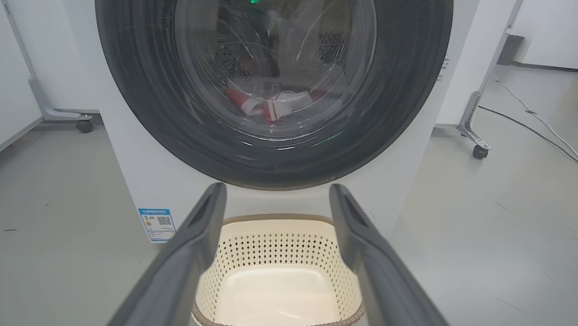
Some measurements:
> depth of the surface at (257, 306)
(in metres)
About 0.496 m.
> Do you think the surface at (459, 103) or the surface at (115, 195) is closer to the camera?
That's the surface at (115, 195).
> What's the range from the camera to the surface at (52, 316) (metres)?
The camera is 0.448 m from the surface at (52, 316).
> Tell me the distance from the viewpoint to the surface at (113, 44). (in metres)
I'd estimate 0.311 m.
